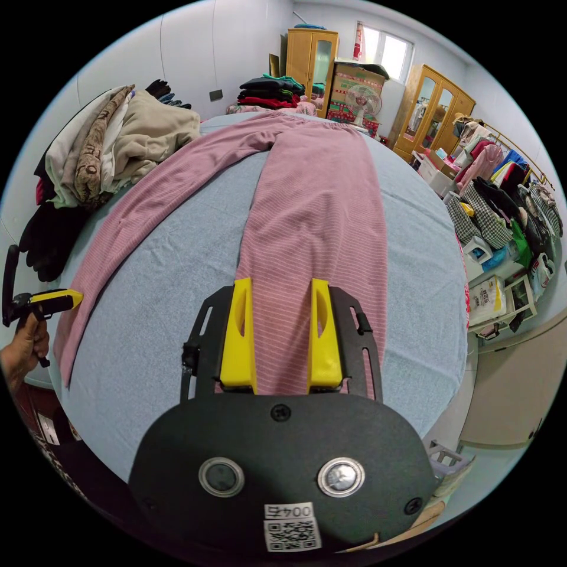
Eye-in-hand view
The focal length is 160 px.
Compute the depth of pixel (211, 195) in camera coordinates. approximately 25.9 cm
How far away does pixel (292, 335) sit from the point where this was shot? approximately 16.7 cm
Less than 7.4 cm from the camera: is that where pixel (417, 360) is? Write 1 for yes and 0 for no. 0
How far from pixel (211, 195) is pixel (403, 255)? approximately 34.6 cm
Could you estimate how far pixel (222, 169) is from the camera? approximately 29.7 cm
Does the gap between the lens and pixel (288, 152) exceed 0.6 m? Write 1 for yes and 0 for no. 0
